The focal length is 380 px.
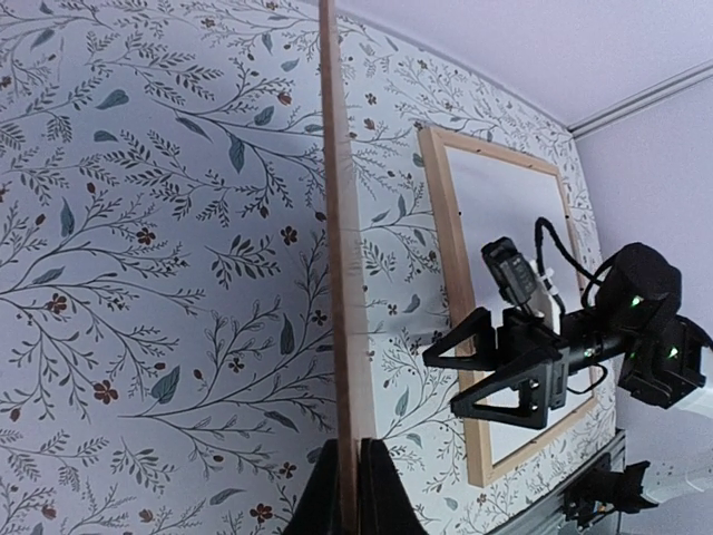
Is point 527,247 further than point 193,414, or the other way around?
point 527,247

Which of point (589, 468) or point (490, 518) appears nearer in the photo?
point (490, 518)

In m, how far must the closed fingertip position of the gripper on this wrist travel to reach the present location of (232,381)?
0.221

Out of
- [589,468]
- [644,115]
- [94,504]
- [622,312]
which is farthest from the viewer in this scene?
[644,115]

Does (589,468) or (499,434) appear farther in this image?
(589,468)

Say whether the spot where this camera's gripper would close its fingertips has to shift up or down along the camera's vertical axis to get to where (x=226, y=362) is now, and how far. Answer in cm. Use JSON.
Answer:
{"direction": "down", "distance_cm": 2.9}

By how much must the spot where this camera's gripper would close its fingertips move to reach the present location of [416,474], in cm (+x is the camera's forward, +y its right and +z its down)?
(26.3, 6.6, 17.3)

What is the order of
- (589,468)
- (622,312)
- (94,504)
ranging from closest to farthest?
(94,504) < (622,312) < (589,468)

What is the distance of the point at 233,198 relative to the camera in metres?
0.319

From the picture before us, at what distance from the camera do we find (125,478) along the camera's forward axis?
0.222m

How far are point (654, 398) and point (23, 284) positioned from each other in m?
0.541

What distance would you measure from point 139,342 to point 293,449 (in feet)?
0.513

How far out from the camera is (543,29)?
0.492 m

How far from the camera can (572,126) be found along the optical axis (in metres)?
0.782

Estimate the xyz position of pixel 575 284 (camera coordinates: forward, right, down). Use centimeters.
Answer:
(61.3, 40.6, 4.1)

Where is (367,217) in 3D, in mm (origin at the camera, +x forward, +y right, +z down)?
(391, 14, -46)

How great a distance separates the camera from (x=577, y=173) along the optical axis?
730 millimetres

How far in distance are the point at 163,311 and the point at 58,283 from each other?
0.089 meters

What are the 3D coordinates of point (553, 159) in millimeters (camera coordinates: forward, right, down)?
(671, 400, -205)

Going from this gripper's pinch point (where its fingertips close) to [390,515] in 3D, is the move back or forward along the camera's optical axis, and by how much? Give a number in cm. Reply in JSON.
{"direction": "back", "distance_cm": 3.5}

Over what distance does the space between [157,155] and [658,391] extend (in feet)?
1.617

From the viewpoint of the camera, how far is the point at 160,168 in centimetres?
28.9

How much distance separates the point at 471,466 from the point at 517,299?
23.6 centimetres

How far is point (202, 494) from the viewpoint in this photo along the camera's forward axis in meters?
0.249

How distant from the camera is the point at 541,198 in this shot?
60.4 cm

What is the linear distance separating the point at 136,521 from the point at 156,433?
7.9cm

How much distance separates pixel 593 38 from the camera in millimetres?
498
